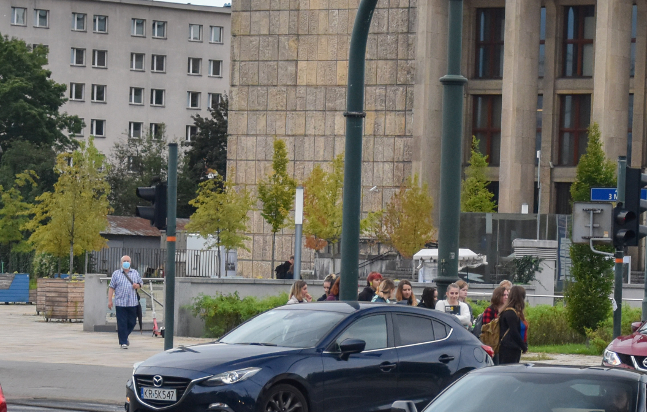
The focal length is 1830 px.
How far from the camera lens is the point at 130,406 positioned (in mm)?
20284

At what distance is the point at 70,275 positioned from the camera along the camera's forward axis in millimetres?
61306

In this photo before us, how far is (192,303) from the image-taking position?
42804mm

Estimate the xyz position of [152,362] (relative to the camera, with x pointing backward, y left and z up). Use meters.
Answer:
(-20.27, 1.88, -1.73)

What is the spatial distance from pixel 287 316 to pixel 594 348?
54.4ft

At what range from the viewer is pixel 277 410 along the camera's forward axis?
20.1 m

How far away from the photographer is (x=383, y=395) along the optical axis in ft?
69.2

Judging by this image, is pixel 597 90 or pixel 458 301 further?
pixel 597 90

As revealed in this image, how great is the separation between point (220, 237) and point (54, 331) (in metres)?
23.5

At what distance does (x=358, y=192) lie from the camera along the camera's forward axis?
2418 centimetres

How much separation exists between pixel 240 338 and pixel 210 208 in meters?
52.1

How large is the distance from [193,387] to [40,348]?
62.1 feet

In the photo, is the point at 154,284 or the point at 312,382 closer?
the point at 312,382

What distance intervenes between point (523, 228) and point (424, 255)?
9.08 metres

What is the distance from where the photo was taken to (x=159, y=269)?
60.4 m

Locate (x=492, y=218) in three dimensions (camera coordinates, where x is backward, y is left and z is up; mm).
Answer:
(-67070, -6201, -456)

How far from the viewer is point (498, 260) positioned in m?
60.4

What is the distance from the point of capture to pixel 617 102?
79.5 m

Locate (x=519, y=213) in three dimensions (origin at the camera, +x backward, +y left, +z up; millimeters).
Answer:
(-78637, -8431, -323)

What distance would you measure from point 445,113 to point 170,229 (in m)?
4.91

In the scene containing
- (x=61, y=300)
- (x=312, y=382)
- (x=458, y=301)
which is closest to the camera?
(x=312, y=382)

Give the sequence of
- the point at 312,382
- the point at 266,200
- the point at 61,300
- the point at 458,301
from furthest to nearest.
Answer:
1. the point at 266,200
2. the point at 61,300
3. the point at 458,301
4. the point at 312,382
